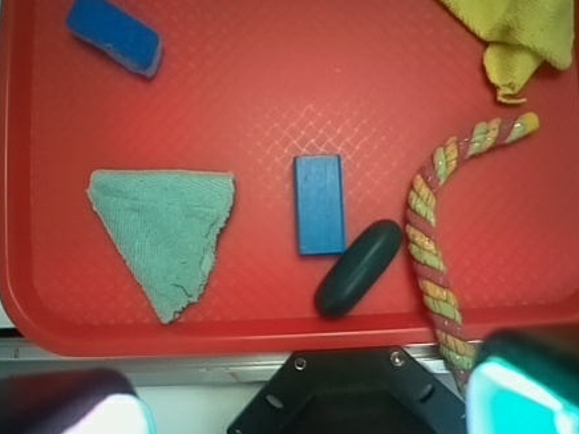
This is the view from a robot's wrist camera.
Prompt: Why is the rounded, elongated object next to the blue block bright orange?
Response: It isn't orange; it's dark green.

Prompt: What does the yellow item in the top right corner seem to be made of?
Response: It seems to be made of fabric.

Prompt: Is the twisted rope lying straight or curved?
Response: The rope is lying in a curve.

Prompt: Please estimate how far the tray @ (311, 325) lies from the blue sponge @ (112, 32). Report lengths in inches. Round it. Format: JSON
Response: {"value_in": 9}

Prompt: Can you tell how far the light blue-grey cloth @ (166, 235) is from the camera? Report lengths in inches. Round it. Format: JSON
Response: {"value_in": 11}

